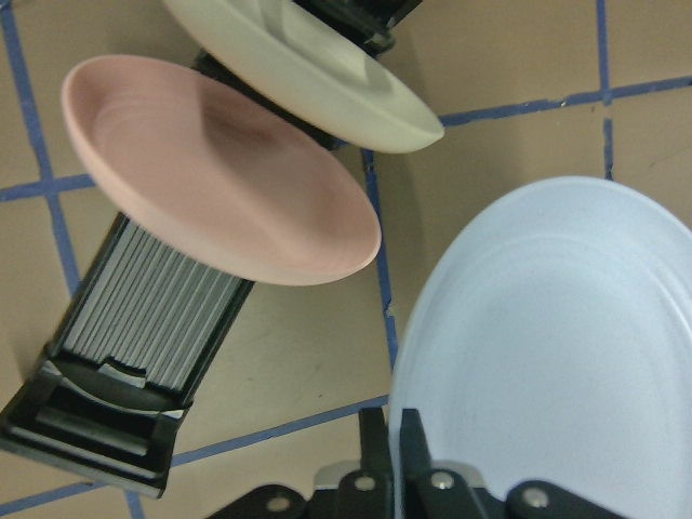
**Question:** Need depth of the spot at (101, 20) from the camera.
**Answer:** The depth is 352 millimetres.

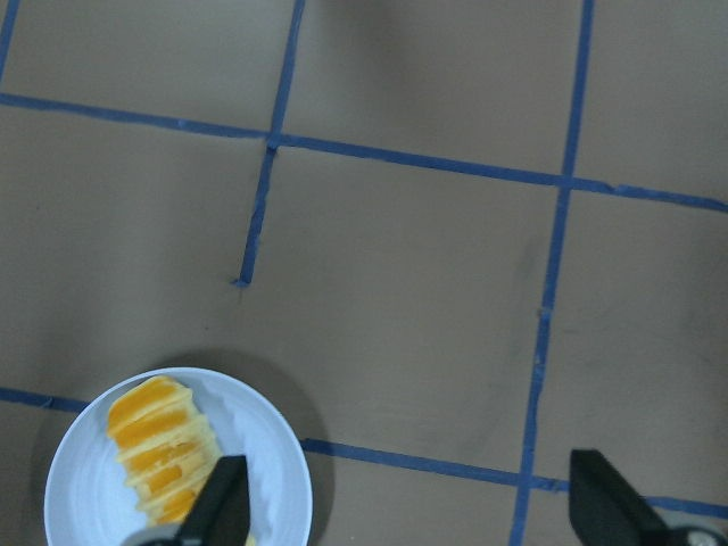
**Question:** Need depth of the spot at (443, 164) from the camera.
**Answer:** The depth is 435 millimetres.

